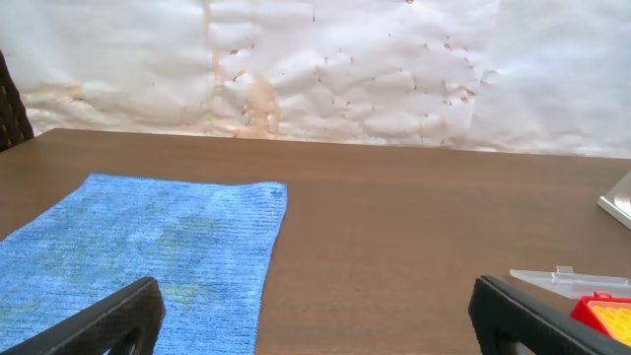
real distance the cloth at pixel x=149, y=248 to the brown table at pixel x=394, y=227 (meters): 0.288
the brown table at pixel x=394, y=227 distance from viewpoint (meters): 0.402
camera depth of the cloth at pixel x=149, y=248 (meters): 0.347
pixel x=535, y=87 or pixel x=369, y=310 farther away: pixel x=535, y=87
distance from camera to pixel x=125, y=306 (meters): 0.083
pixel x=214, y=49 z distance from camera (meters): 0.558
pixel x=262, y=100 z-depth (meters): 0.596
